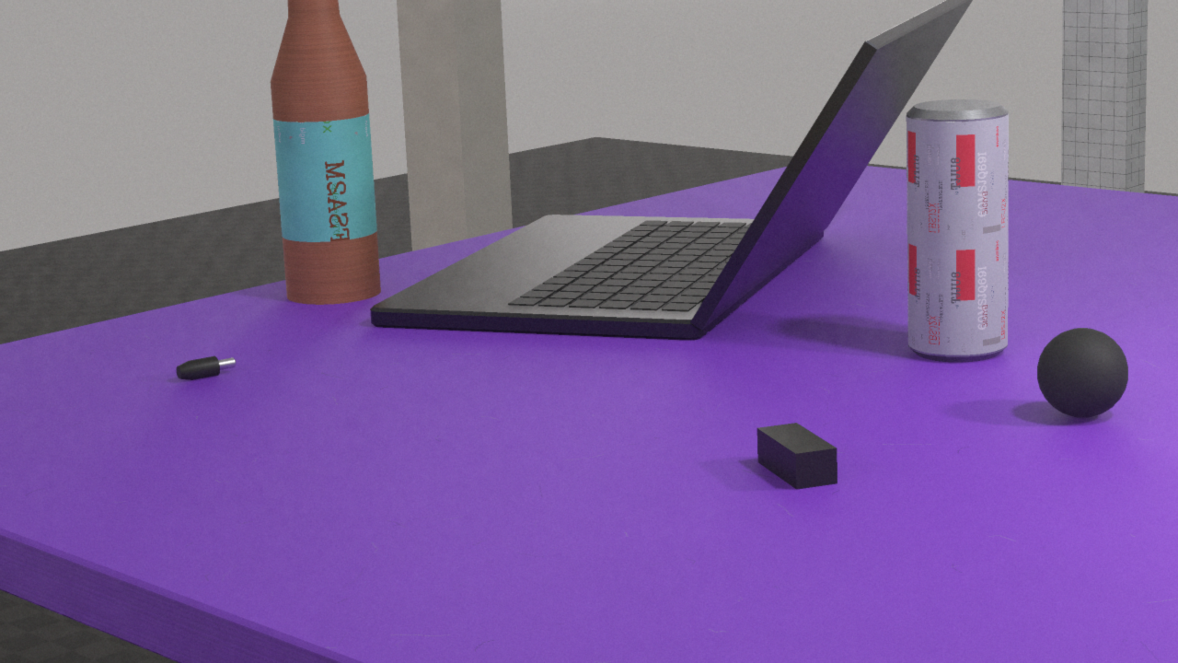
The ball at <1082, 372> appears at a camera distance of 999 mm.
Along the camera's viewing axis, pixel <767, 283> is 1335 mm out.
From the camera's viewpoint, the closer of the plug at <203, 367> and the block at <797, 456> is the block.
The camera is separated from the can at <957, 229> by 1113 mm.
